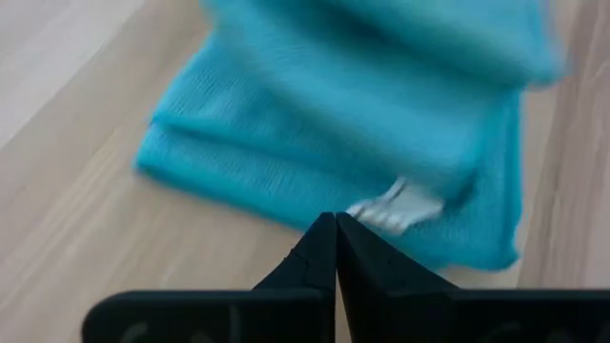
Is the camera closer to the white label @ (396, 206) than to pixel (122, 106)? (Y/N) Y.
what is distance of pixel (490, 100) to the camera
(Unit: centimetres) 12.1 cm.
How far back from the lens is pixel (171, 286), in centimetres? 12.2 cm.
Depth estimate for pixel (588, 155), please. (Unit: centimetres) 13.5 cm.
